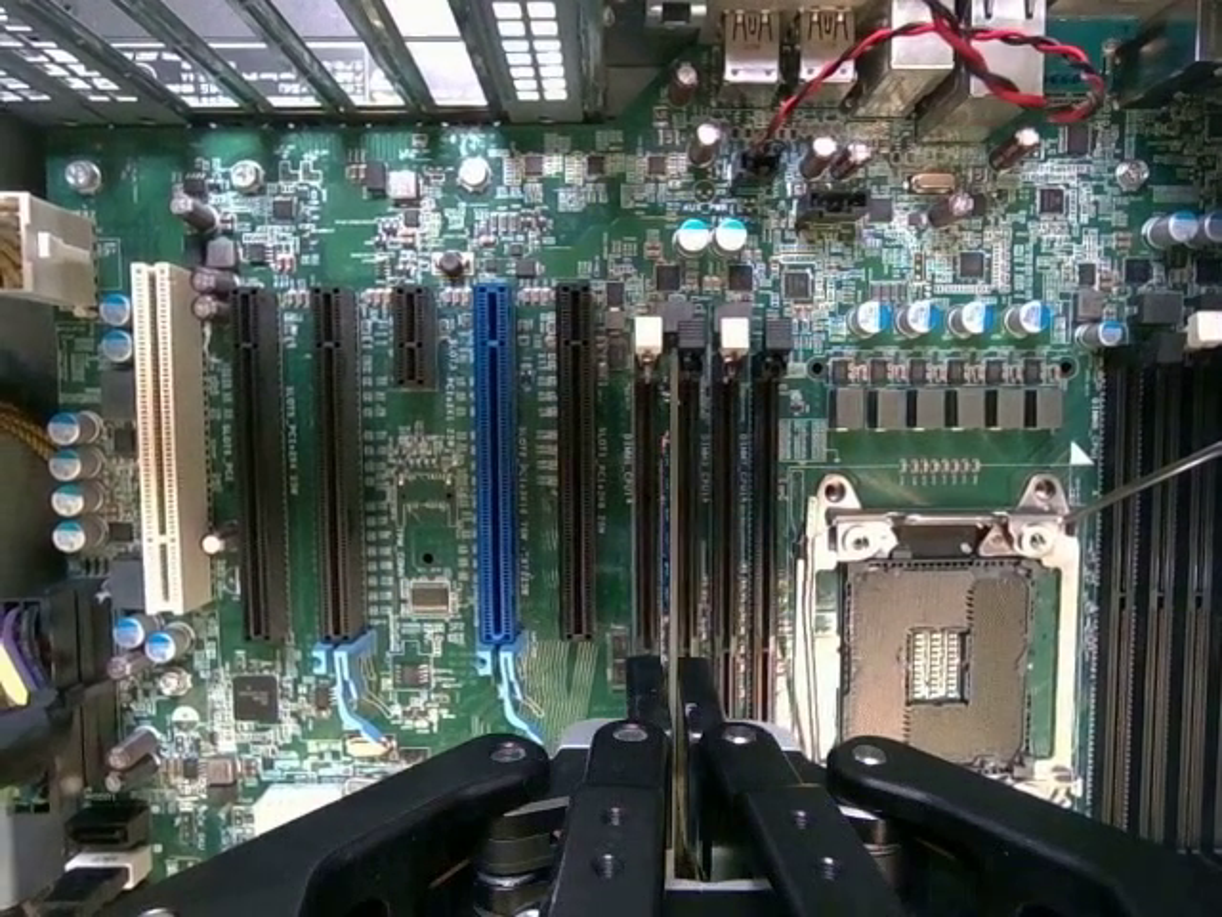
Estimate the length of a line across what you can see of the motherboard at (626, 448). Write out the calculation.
True size ~ 27.1 cm
Endpoints: (60, 489), (1102, 415)
Size in pixels = sqrt((1102 - 60)**2 + (489 - 415)**2) = 1045 px
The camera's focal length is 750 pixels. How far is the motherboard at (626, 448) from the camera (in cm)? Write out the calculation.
Depth = focal length * true size / size in pixels = 750 * 27.1 / 1045 = 19.4 cm
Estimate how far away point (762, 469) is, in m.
0.193
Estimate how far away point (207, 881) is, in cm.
7.4
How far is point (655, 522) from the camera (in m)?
0.197
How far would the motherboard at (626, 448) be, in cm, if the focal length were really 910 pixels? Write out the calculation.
Depth = focal length * true size / size in pixels = 910 * 27.1 / 1045 = 23.6 cm
